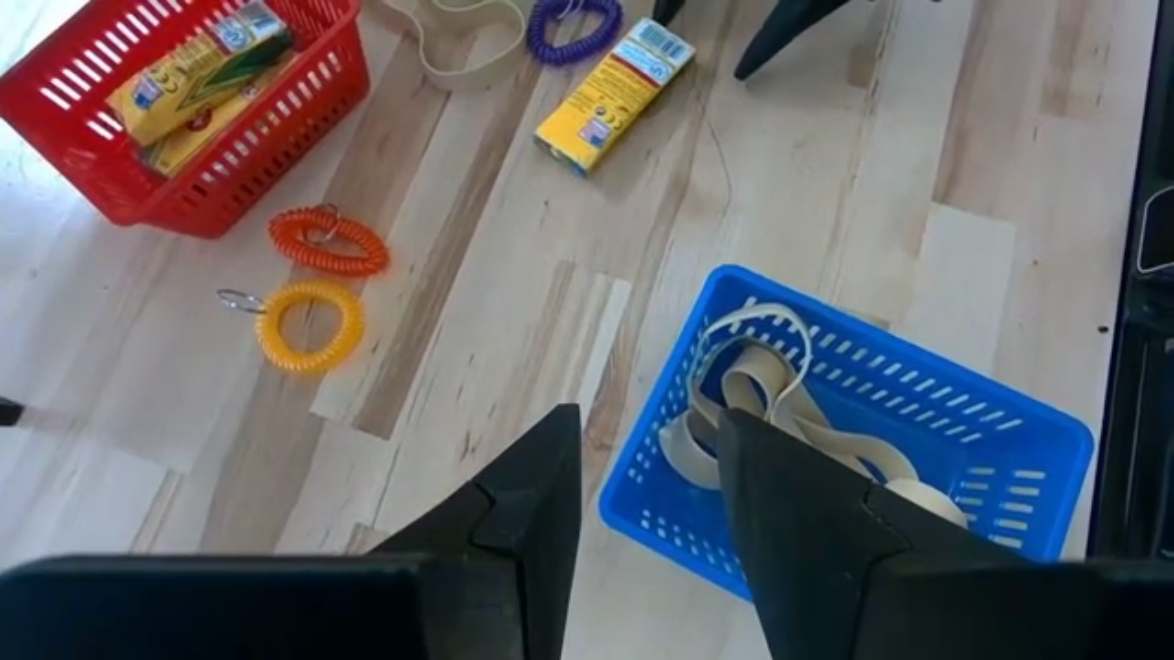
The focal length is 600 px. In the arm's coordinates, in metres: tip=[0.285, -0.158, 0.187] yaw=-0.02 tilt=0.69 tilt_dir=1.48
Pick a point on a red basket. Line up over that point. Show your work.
Red basket: at (120, 33)
Going straight down, the gripper lands at: (600, 489)
Gap right in the image ≈ -0.250 m
Gap up in the image ≈ 0.231 m
Image right, in the arm's axes = (cos(yaw), sin(yaw)) = (cos(-0.02), sin(-0.02)) = (1.000, -0.020)
Image up, in the arm's axes = (-sin(yaw), cos(yaw)) = (0.020, 1.000)
Move = gap right × image right + gap up × image up = -0.250 × (1.000, -0.020) + 0.231 × (0.020, 1.000) = (-0.245, 0.236) m
Goal = tip + move = (0.285, -0.158) + (-0.245, 0.236) = (0.040, 0.078) m
Length of the move = √((-0.245)² + 0.236²) = 0.340 m
Lined up already (within 0.02 m)? 0.340 ≥ 0.02, so no
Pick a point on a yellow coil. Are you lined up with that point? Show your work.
Yellow coil: at (303, 292)
Going straight down, the gripper lands at: (600, 489)
Gap right in the image ≈ -0.149 m
Gap up in the image ≈ 0.103 m
Image right, in the arm's axes = (cos(yaw), sin(yaw)) = (cos(-0.02), sin(-0.02)) = (1.000, -0.020)
Image up, in the arm's axes = (-sin(yaw), cos(yaw)) = (0.020, 1.000)
Move = gap right × image right + gap up × image up = -0.149 × (1.000, -0.020) + 0.103 × (0.020, 1.000) = (-0.147, 0.106) m
Goal = tip + move = (0.285, -0.158) + (-0.147, 0.106) = (0.138, -0.052) m
Length of the move = √((-0.147)² + 0.106²) = 0.181 m
Lined up (within 0.02 m)? 0.181 ≥ 0.02, so no
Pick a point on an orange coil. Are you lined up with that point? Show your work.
Orange coil: at (303, 220)
Going straight down, the gripper lands at: (600, 489)
Gap right in the image ≈ -0.153 m
Gap up in the image ≈ 0.140 m
Image right, in the arm's axes = (cos(yaw), sin(yaw)) = (cos(-0.02), sin(-0.02)) = (1.000, -0.020)
Image up, in the arm's axes = (-sin(yaw), cos(yaw)) = (0.020, 1.000)
Move = gap right × image right + gap up × image up = -0.153 × (1.000, -0.020) + 0.140 × (0.020, 1.000) = (-0.150, 0.143) m
Goal = tip + move = (0.285, -0.158) + (-0.150, 0.143) = (0.135, -0.015) m
Length of the move = √((-0.150)² + 0.143²) = 0.207 m
Lined up (within 0.02 m)? 0.207 ≥ 0.02, so no
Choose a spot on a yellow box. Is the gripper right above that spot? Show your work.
Yellow box: at (597, 112)
Going straight down, the gripper lands at: (600, 489)
Gap right in the image ≈ 0.001 m
Gap up in the image ≈ 0.194 m
Image right, in the arm's axes = (cos(yaw), sin(yaw)) = (cos(-0.02), sin(-0.02)) = (1.000, -0.020)
Image up, in the arm's axes = (-sin(yaw), cos(yaw)) = (0.020, 1.000)
Move = gap right × image right + gap up × image up = 0.001 × (1.000, -0.020) + 0.194 × (0.020, 1.000) = (0.005, 0.194) m
Goal = tip + move = (0.285, -0.158) + (0.005, 0.194) = (0.290, 0.036) m
Length of the move = √(0.005² + 0.194²) = 0.194 m
Lined up (within 0.02 m)? 0.194 ≥ 0.02, so no
